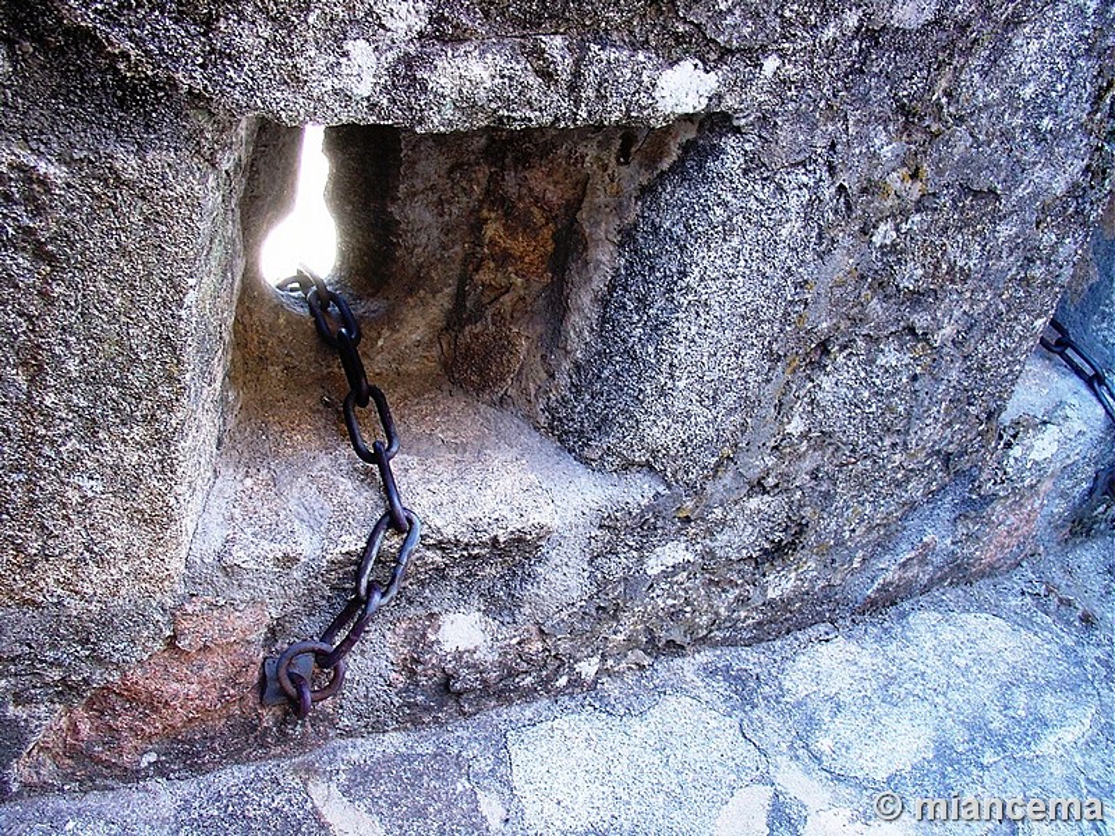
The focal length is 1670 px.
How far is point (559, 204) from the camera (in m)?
2.003
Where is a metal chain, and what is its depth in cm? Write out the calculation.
Location: (396, 517)
Endpoints: (333, 693), (346, 304)
Size in the image = √((346 - 333)² + (693 - 304)²) = 389 px
Actual size ≈ 46.2 cm
Distance from the camera = focal length × actual size / size in the image = 1670 × 46.2 / 389 = 198.3 cm
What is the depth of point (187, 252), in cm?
167.3
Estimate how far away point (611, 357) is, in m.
2.022
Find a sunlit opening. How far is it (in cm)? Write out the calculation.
Location: (304, 220)
Endpoints: (293, 275), (322, 127)
Size in the image = √((322 - 293)² + (275 - 127)²) = 151 px
Actual size ≈ 21.5 cm
Distance from the camera = focal length × actual size / size in the image = 1670 × 21.5 / 151 = 237.8 cm
